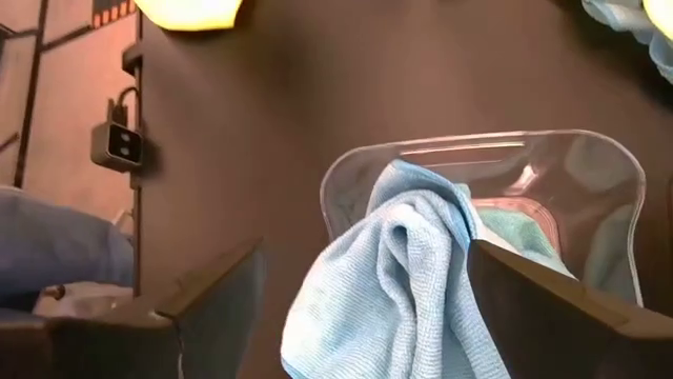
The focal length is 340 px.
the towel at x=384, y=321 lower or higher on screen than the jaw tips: Lower.
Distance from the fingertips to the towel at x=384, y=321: 101 millimeters.
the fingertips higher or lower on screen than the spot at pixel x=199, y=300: Higher.
